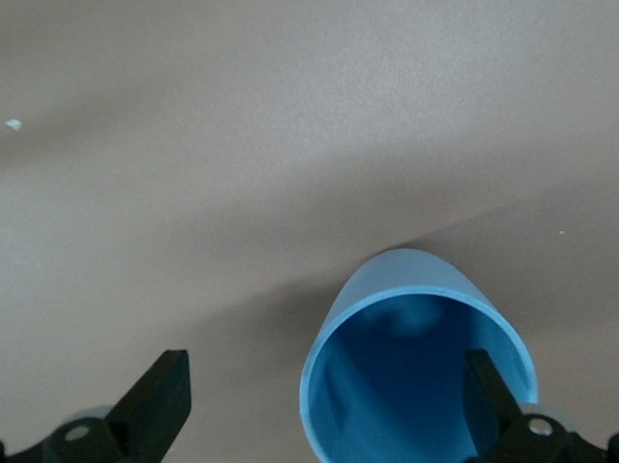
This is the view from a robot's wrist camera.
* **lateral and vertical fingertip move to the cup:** right: 2.2 cm, then down: 4.1 cm
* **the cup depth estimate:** 22.8 cm
